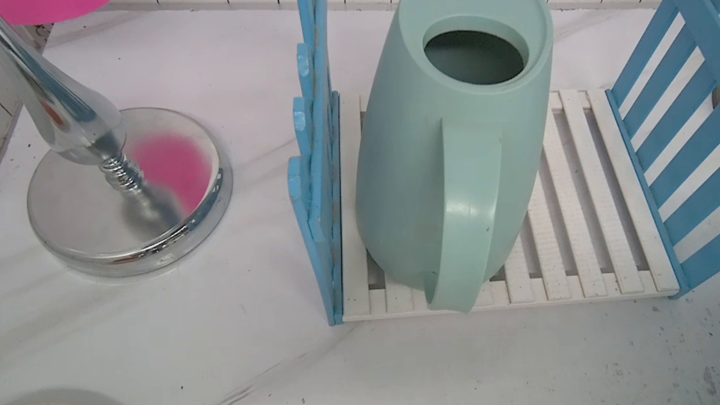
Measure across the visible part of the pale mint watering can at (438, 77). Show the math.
Physical size ≈ 8.8 cm
Edge pixels: (379, 61), (547, 107)
Size in pixels = sqrt((547 - 379)^2 + (107 - 61)^2) = 174 px
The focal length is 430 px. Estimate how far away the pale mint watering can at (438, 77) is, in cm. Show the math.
Distance from the camera = focal length * physical size / size in pixels = 430 * 8.8 / 174 = 21.7 cm
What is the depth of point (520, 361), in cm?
32.8
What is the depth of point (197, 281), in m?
0.332
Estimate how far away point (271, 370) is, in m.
0.307
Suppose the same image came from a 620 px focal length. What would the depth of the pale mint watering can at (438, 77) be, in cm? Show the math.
Distance from the camera = focal length * physical size / size in pixels = 620 * 8.8 / 174 = 31.4 cm
